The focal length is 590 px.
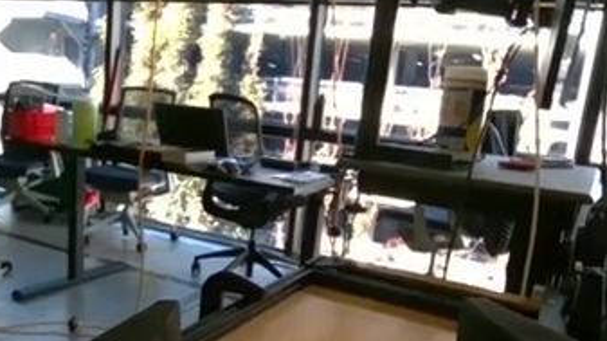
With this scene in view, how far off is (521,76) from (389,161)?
131.4 cm

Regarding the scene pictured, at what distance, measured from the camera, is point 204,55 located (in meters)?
3.288

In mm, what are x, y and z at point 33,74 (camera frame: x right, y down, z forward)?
(-1752, -618, 3704)

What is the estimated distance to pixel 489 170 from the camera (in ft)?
3.863

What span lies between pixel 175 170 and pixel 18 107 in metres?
1.014

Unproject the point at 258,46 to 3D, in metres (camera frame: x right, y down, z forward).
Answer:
(-0.248, -0.656, 3.173)

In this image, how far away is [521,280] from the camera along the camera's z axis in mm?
1041

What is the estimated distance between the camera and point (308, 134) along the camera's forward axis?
309.8 cm

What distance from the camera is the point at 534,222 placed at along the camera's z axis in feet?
3.320

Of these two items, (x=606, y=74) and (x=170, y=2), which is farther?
(x=170, y=2)

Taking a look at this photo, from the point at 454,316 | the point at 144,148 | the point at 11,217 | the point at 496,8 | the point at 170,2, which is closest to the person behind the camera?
the point at 454,316

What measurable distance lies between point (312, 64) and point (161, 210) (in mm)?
1315

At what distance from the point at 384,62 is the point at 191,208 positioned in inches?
99.94

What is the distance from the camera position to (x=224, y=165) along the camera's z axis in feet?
7.414

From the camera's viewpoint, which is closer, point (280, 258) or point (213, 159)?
point (213, 159)

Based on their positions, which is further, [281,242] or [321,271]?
[281,242]

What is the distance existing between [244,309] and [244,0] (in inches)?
107.77

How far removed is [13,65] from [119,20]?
35.60 inches

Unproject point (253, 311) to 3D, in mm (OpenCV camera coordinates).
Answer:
(-61, 169, 688)

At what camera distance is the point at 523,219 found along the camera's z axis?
1051 mm

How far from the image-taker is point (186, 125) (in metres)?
2.462

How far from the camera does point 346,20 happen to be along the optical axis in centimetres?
298.9

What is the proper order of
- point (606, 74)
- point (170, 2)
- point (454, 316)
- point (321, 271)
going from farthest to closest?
point (170, 2) > point (606, 74) > point (321, 271) > point (454, 316)
